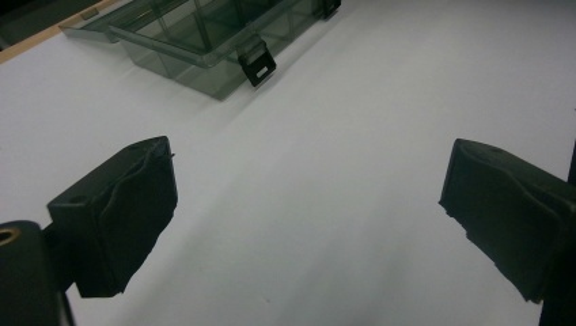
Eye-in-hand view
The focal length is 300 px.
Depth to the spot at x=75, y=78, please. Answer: Estimated at 29 centimeters.
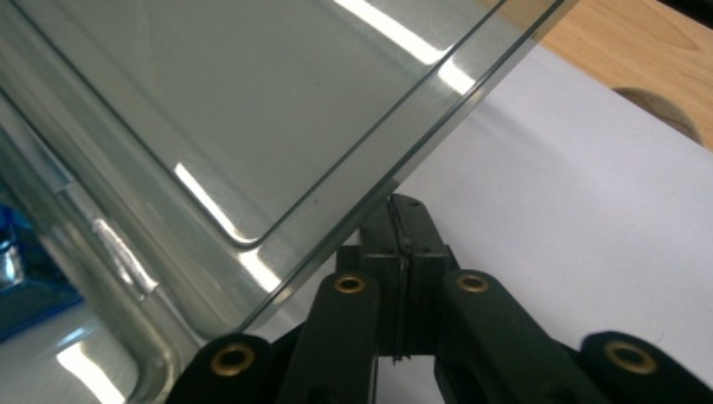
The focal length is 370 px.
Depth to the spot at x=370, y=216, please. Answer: Estimated at 9 centimeters.
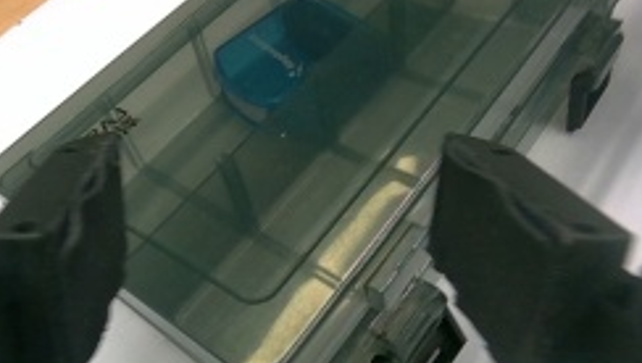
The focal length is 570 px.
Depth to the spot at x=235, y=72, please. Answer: Estimated at 23 centimeters.
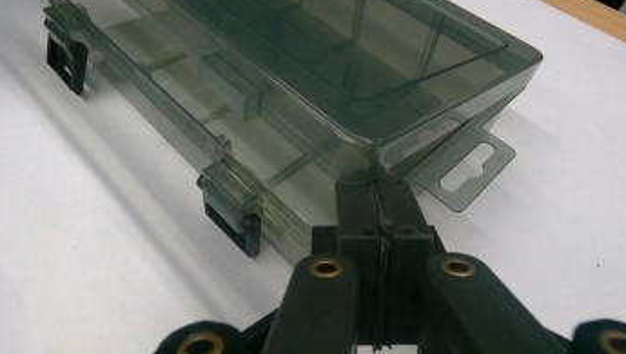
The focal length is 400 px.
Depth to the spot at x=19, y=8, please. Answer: Estimated at 23 centimeters.
